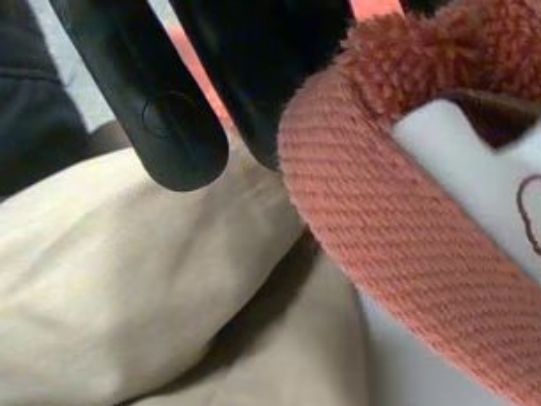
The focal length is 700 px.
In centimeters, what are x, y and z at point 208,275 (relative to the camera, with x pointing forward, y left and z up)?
(17.9, 1.5, -1.8)

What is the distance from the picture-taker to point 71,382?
15.8 centimetres

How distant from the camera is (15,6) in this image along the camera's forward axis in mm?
230

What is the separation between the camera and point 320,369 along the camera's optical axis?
17.9 cm

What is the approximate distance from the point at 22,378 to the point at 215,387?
4.3 centimetres

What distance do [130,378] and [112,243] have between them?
0.031m

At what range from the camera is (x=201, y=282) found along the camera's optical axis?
178mm

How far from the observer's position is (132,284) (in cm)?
16.9

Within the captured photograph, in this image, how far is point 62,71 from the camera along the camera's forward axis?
0.622 meters

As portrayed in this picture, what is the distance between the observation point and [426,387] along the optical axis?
6.68 inches

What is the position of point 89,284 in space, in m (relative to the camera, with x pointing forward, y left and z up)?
(0.167, 0.041, -0.018)

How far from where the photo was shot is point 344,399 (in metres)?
0.172

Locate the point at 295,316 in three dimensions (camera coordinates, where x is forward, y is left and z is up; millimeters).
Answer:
(197, -7, -32)

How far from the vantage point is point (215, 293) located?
17.9 centimetres
